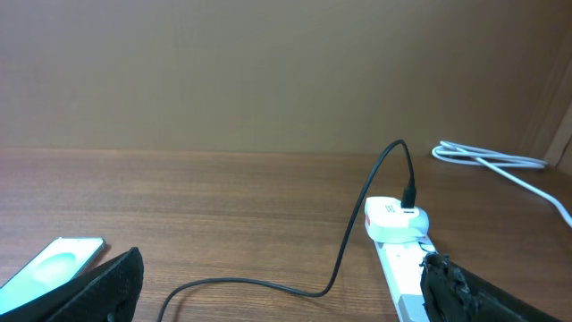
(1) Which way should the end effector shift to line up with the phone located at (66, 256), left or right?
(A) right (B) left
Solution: (B)
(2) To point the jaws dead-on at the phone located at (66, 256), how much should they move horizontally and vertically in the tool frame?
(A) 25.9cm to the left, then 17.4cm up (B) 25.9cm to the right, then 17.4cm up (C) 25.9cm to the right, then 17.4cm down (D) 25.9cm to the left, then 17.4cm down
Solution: (D)
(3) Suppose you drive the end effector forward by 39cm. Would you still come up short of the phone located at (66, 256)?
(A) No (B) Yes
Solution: (A)
